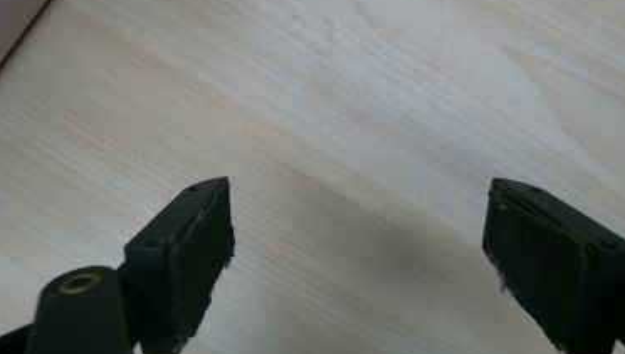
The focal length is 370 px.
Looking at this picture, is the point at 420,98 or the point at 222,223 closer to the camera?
the point at 222,223

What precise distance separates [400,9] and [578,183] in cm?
9.3

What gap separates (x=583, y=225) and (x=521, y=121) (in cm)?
7.6

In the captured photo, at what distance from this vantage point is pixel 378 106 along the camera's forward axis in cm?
13.5

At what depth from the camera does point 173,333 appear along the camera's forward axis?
68mm

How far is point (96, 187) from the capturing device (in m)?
0.136

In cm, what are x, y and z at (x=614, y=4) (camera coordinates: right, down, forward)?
(11.5, -6.6, 13.4)

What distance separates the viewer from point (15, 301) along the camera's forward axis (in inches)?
5.28

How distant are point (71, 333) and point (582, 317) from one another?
0.275ft

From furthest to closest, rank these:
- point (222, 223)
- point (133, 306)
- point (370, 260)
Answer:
point (370, 260), point (222, 223), point (133, 306)

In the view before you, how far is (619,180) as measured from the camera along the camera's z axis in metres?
0.129

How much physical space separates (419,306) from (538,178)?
64 millimetres

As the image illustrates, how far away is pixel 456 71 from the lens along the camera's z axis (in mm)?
134

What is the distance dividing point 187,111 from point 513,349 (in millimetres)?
146

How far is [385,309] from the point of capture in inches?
5.08

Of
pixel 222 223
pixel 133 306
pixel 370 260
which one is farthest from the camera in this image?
pixel 370 260

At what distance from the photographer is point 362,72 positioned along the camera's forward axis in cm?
13.6

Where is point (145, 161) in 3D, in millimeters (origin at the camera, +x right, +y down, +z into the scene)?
(-61, -6, 136)

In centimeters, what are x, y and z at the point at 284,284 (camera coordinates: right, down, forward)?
(-1.0, 3.8, 13.1)

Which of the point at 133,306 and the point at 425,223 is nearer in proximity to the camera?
the point at 133,306

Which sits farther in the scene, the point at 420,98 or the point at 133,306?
the point at 420,98

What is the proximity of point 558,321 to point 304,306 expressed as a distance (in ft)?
0.267

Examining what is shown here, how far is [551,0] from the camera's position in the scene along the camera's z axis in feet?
0.443
